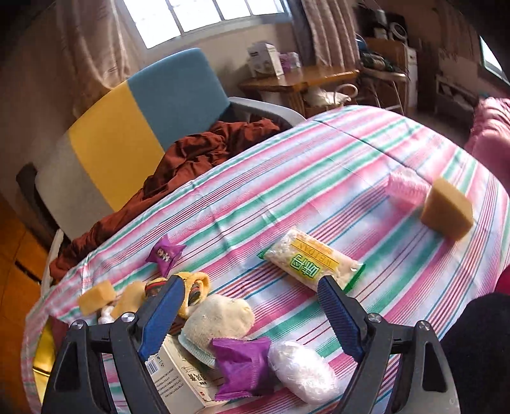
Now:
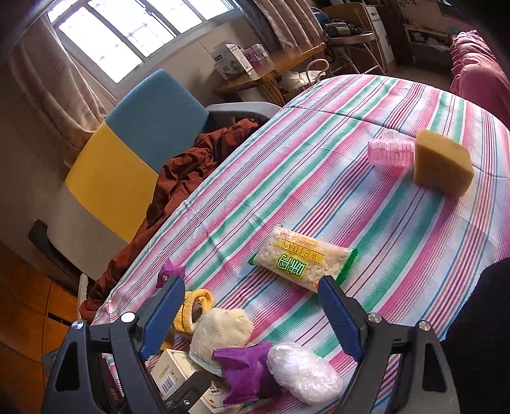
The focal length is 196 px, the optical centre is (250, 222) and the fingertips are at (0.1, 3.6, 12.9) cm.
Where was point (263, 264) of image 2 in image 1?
[273, 260]
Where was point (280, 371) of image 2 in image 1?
[286, 367]
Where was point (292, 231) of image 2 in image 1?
[308, 235]
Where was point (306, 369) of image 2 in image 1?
[312, 367]
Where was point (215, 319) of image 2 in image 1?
[220, 306]
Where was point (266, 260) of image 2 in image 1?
[279, 256]
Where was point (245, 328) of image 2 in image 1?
[248, 320]
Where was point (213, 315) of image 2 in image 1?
[218, 302]
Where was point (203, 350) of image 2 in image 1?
[199, 337]
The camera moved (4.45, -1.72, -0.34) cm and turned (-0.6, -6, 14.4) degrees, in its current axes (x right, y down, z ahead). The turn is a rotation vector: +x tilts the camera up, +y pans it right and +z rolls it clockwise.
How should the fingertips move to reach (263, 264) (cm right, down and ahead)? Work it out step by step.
In image 1: (273, 260)
Lens distortion: small
With the camera's turn undone = (273, 260) rotated by (0.6, 6, -14.4) degrees = (303, 249)
Shift in x = 303 - 263 = 40 px
Pixels from centre = 303 - 250 = 53 px
Depth = (focal length · move right - pixels from centre · move ahead) / shift = (196 · 4.45 - 53 · (-0.34)) / 40 = (872.2 - (-18.02)) / 40 = 890.22 / 40 = 22.3 cm
Right of the camera = (x - centre x) · depth / focal length = (263 - 250) · 22.3 / 196 = 1.5 cm
Down from the camera = (y - centre y) · depth / focal length = (264 - 222) · 22.3 / 196 = 4.8 cm
Offset = (right, down, depth) - fingertips = (1.5, 4.8, 22.3) - (0.1, 3.6, 12.9) = (1.4, 1.2, 9.4) cm
Would closing now pinch that exact spot? no
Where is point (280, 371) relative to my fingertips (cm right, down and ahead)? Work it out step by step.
In image 1: (286, 367)
Lens distortion: too large to triangulate
Depth by eye ≈ 12.3 cm
Right of the camera ≈ 2.3 cm
Down from the camera ≈ 12.1 cm
Offset = (right, down, depth) - fingertips = (2.3, 12.1, 12.3) - (0.1, 3.6, 12.9) = (2.2, 8.5, -0.6) cm
Would closing now pinch that exact spot? no
